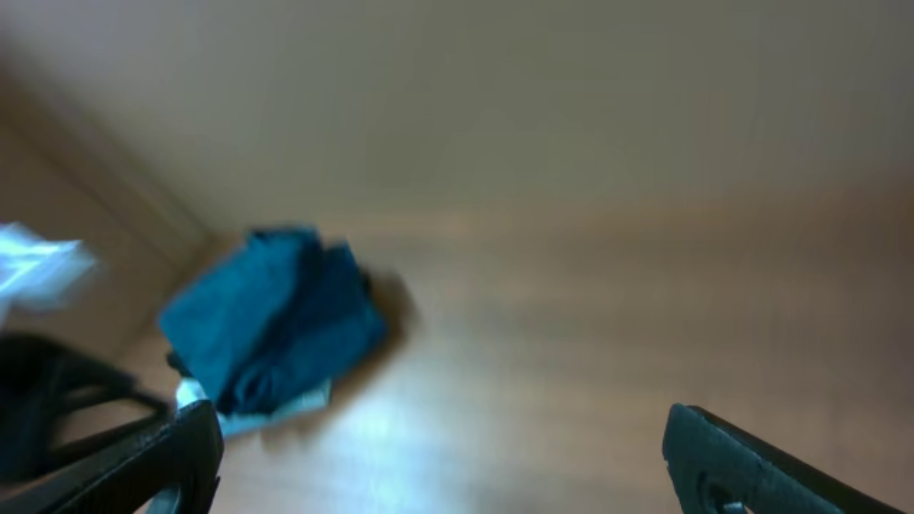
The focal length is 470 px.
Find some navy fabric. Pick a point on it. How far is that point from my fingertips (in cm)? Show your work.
Where the fingertips would meet: pixel (451, 425), depth ≈ 9.5 cm
Navy fabric: pixel (274, 323), depth ≈ 58.8 cm
Ahead = object depth − fingertip depth = 58.8 − 9.5 = 49.3 cm
Right of the fingertips ≈ -22.6 cm
Down from the fingertips ≈ 5.2 cm
Total distance = √(ahead² + right² + down²) = √(49.3² + (-22.6)² + 5.2²) = 54.5 cm
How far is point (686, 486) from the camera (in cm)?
8.8
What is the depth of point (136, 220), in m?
0.928
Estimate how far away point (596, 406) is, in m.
0.488
